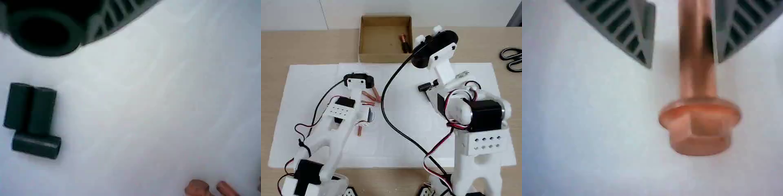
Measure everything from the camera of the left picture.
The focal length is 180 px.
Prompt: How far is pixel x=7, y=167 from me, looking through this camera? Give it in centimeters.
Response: Approximately 27.5 cm

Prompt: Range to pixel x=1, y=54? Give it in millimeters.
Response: Approximately 306 mm

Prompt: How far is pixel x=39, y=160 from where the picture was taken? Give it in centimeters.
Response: Approximately 28.6 cm

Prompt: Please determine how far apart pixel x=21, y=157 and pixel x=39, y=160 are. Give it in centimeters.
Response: Approximately 2.6 cm

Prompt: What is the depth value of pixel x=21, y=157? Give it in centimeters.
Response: Approximately 28.2 cm

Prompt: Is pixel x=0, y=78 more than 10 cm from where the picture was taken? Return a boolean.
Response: True

